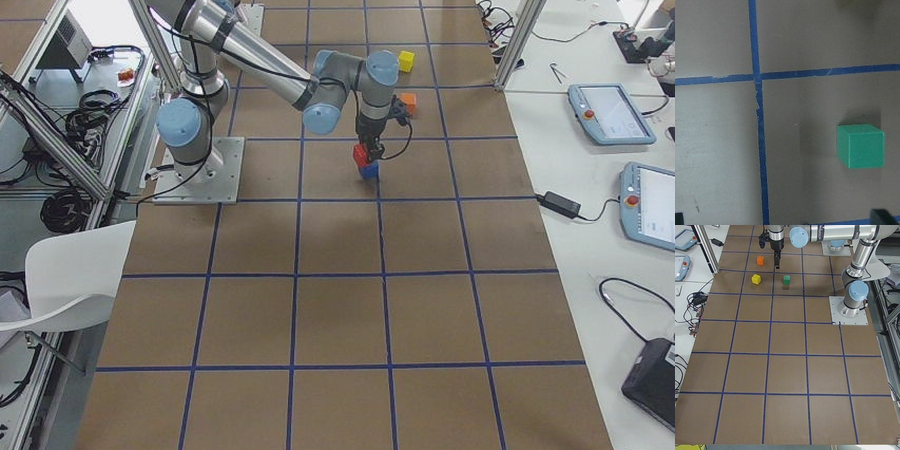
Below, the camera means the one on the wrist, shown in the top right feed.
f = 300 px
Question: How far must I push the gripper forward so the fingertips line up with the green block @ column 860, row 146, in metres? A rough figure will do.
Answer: About 0.24 m, forward only.

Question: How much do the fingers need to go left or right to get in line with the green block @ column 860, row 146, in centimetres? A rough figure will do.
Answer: It's 13 cm to the right.

